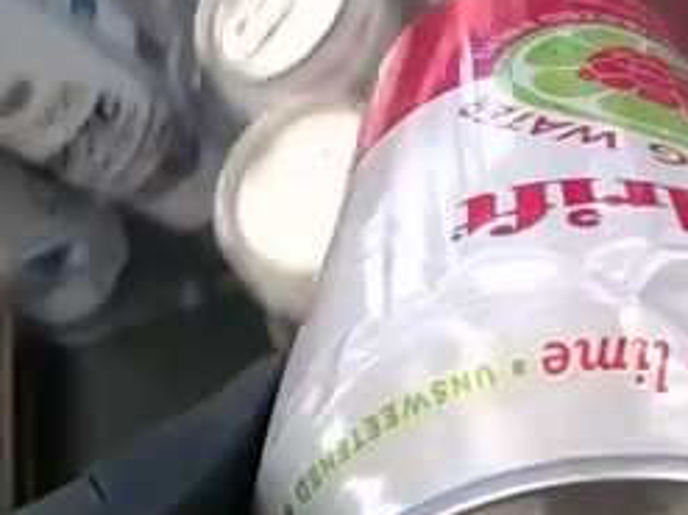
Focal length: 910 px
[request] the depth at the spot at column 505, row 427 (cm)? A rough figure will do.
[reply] The camera is 6cm from the spot at column 505, row 427.
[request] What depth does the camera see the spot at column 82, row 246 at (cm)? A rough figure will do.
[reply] Maybe 41cm.
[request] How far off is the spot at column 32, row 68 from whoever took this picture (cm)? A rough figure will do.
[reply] Roughly 34cm.
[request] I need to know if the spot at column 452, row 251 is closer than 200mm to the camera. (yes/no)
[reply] Yes
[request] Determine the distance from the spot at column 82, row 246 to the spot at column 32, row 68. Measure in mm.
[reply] Around 98mm, point to point.
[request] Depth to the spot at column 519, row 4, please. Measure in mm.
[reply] 128mm or so.
